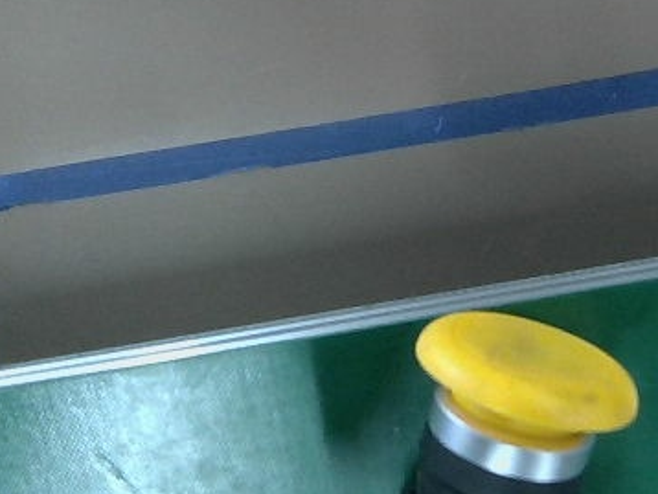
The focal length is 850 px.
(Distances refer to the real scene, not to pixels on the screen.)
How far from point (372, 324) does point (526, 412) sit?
4.0 cm

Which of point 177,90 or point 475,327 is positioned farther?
point 177,90

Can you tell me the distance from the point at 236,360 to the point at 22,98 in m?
0.12

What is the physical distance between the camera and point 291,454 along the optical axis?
180 mm

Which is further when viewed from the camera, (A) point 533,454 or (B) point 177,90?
(B) point 177,90

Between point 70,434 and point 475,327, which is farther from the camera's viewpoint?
point 70,434

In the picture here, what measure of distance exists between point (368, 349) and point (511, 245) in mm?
78

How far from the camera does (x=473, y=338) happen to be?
0.15 meters

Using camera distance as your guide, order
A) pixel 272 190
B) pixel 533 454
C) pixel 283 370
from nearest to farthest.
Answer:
1. pixel 533 454
2. pixel 283 370
3. pixel 272 190

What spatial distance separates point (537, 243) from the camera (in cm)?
23.6

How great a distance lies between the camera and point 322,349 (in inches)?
6.97

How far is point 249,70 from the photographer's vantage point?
0.803 ft

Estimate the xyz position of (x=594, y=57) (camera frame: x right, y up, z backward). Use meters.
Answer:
(0.073, 0.052, -0.229)

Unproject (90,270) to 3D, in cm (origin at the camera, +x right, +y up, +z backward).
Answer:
(-6.8, -0.7, -25.6)

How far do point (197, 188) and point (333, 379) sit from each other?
9.3 cm

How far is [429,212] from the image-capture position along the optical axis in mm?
240

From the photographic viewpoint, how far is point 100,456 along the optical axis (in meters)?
0.19

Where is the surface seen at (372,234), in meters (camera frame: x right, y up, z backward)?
(0.012, 0.004, -0.243)

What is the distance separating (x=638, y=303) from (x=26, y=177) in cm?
17.7

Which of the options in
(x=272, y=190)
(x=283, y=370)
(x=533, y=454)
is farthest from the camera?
(x=272, y=190)

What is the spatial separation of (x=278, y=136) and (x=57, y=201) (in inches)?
2.63

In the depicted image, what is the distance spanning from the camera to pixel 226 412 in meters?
0.18

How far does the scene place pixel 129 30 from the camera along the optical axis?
9.81 inches
